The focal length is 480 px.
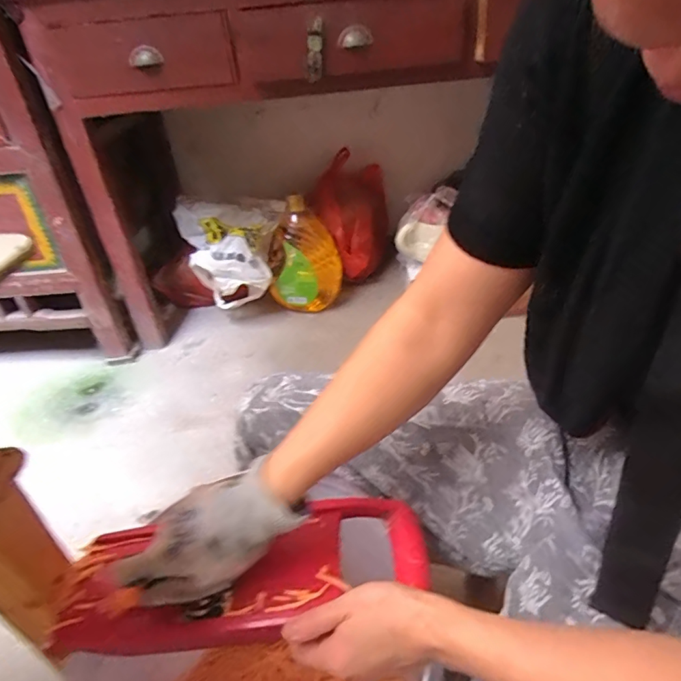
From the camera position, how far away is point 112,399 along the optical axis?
3.913 ft

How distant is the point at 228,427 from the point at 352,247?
0.678m

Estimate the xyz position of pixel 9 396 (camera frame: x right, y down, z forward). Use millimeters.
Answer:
(-788, 134, 1134)

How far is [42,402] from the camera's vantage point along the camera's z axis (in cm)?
115.4

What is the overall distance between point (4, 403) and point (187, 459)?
49.2 cm

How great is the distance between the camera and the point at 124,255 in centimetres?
120.4

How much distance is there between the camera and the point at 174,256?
5.042ft

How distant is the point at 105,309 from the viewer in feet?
4.117

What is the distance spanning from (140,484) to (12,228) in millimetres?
659

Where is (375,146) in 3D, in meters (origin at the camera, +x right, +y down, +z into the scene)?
(0.112, -0.622, 1.529)

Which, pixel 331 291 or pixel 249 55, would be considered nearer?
pixel 249 55

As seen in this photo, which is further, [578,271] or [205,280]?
[205,280]

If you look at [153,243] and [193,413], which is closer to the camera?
[193,413]

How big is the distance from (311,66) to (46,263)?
2.456 ft

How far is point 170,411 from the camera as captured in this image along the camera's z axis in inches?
45.23

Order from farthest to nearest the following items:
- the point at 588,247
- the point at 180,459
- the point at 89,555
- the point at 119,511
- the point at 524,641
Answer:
1. the point at 180,459
2. the point at 119,511
3. the point at 89,555
4. the point at 524,641
5. the point at 588,247

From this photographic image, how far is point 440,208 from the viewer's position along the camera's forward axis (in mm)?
1238

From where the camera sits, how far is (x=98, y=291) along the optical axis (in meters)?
1.231

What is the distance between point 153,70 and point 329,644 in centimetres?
108.6

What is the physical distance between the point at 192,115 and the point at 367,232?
664 millimetres

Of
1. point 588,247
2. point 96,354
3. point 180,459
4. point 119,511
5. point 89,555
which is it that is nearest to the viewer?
point 588,247

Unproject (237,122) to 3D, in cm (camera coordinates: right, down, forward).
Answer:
(-34.0, -72.3, 158.0)

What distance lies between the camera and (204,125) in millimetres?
1539
